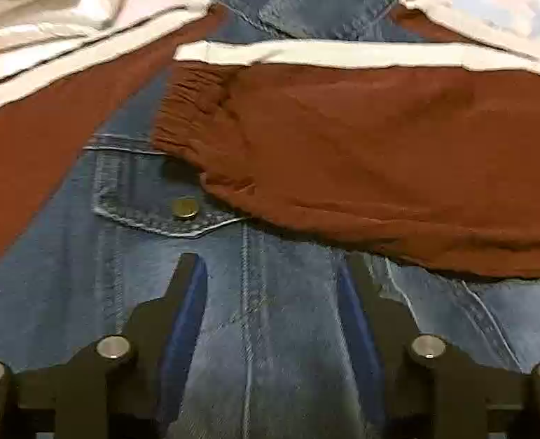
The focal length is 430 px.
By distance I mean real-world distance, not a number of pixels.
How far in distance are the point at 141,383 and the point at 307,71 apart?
31.3cm

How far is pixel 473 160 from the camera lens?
29.9 cm

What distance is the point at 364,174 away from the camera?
0.965ft

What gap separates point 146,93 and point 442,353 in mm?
316

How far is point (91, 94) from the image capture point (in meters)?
0.336

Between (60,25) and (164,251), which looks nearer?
(164,251)

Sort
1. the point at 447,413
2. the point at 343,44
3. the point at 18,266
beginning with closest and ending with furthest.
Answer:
1. the point at 447,413
2. the point at 18,266
3. the point at 343,44

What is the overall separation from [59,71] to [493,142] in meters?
0.386

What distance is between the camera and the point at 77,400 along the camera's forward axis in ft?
0.229

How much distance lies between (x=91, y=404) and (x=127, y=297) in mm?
199

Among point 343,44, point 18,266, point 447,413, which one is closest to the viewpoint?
point 447,413

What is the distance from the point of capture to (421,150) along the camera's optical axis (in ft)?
0.995

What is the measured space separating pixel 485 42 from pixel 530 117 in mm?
120

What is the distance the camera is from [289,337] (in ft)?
0.806

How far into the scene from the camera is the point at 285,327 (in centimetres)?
25.0

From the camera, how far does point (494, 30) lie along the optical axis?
0.404 metres

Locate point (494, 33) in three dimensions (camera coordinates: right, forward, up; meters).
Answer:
(0.250, 0.402, 0.198)

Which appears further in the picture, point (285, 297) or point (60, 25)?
point (60, 25)

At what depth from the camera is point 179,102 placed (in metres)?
0.297

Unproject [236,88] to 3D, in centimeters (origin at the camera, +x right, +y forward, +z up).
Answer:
(-2.7, 32.7, 10.2)

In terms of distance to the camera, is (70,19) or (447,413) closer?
(447,413)

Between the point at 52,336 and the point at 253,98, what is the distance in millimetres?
224

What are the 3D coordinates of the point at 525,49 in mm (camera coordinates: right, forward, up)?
(286, 393, 179)
